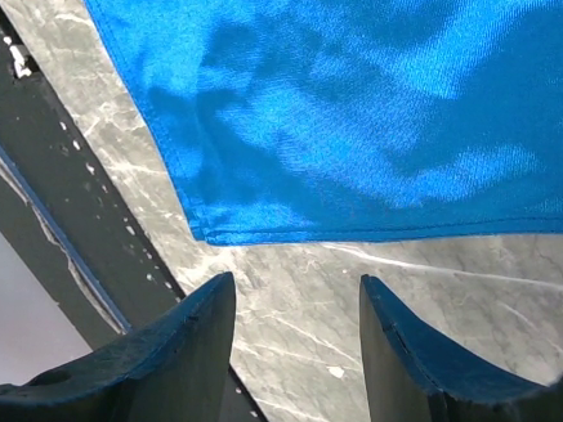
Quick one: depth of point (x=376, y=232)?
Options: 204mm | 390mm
204mm
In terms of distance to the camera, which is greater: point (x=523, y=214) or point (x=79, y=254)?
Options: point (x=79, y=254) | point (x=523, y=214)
point (x=79, y=254)
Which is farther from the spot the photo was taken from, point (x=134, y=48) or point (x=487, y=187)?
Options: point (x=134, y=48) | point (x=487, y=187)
point (x=134, y=48)
